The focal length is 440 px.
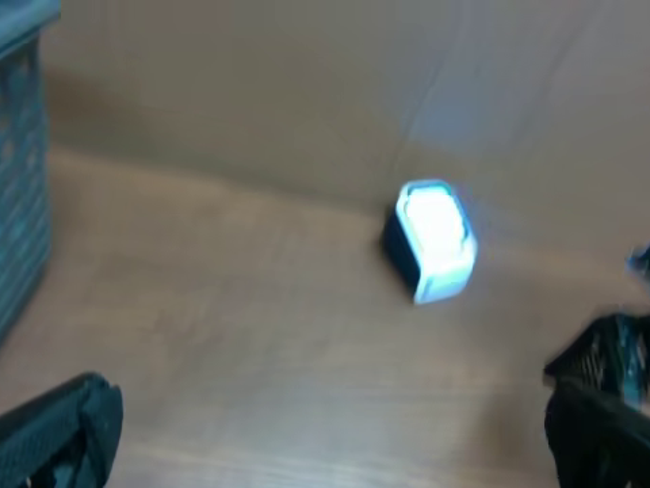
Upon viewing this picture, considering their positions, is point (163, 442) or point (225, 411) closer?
point (163, 442)

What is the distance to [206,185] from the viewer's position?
634 mm

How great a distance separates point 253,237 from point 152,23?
0.928ft

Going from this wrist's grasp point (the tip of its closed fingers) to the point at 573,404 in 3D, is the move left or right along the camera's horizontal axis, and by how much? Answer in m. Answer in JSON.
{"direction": "right", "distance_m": 0.049}

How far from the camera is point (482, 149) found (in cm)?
60.7

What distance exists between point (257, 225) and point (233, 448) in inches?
11.65

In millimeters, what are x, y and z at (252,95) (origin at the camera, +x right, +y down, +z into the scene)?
(-94, -192, 569)

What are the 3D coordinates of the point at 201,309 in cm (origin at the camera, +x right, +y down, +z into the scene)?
(-13.5, 7.2, 47.9)

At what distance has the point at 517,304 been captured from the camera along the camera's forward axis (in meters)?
0.616

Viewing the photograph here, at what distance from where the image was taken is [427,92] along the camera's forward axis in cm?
55.6

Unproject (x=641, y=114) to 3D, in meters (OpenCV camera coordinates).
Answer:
(0.407, -0.167, 0.564)

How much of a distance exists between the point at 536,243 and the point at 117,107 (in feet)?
2.175

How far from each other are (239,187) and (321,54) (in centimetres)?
22.3

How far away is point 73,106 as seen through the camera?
1.939ft

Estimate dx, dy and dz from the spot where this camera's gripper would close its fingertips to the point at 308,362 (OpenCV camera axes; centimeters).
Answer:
(-1.7, 9.2, 37.1)

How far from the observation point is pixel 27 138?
1.083ft

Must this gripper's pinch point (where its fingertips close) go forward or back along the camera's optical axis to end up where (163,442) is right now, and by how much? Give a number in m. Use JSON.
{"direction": "forward", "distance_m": 0.279}

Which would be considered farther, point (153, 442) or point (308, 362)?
point (308, 362)

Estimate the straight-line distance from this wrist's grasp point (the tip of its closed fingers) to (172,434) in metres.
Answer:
0.341

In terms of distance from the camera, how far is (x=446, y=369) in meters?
0.504

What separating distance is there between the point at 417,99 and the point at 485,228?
0.250m

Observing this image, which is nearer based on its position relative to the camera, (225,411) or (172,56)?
(225,411)

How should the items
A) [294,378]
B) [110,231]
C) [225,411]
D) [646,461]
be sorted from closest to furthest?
[646,461]
[225,411]
[294,378]
[110,231]

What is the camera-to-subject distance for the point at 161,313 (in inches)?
18.25

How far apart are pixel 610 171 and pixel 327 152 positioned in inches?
15.80

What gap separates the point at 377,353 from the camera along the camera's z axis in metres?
0.497

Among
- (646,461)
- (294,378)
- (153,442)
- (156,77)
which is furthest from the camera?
(156,77)
